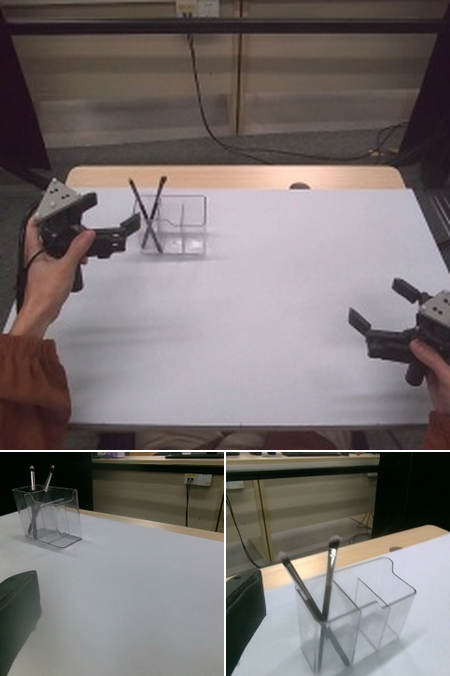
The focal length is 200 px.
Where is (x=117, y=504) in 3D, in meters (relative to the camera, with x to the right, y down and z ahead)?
(0.046, -0.505, 1.728)

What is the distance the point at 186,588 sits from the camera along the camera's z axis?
27.2 cm

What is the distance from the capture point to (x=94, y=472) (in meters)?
1.70

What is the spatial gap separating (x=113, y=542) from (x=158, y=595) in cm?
17.8

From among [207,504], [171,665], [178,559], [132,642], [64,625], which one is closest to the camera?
[171,665]

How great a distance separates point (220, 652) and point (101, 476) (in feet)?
5.64

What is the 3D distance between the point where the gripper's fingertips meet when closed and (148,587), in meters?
0.17

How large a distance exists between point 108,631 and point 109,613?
0.03 meters

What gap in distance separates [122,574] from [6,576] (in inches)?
7.07

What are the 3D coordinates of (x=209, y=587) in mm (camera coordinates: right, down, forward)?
(134, 33, 272)

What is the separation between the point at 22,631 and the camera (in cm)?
7.5

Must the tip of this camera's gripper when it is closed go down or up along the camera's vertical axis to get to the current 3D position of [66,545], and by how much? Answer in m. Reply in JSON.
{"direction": "up", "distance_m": 0.042}

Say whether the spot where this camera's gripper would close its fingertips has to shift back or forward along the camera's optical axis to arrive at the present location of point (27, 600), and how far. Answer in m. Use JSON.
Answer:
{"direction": "back", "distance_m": 0.034}

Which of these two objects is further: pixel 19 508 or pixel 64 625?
pixel 19 508

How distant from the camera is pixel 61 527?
0.38m

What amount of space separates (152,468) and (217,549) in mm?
882

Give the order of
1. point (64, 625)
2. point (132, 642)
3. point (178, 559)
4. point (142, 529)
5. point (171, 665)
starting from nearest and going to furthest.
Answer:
point (171, 665) < point (132, 642) < point (64, 625) < point (178, 559) < point (142, 529)

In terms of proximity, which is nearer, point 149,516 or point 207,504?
point 207,504

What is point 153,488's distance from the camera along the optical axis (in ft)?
4.96

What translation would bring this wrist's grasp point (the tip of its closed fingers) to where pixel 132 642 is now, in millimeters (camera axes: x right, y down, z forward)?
(7, 73, 92)

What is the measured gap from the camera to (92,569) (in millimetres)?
328

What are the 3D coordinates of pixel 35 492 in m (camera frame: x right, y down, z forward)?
(-0.148, -0.140, 0.401)

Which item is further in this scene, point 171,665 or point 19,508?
point 19,508

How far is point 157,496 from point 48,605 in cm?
144.6

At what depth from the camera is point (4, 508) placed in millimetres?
967

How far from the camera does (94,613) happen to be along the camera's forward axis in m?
0.24

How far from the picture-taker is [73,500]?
38.0 centimetres
